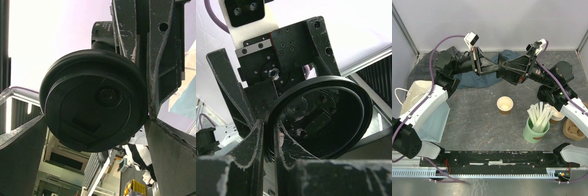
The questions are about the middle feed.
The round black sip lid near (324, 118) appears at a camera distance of 171 millimetres.
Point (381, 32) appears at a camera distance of 845 millimetres.
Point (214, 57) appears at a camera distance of 174 millimetres.
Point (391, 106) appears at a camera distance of 4537 millimetres.
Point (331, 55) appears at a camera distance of 195 millimetres.
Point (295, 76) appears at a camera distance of 227 millimetres.
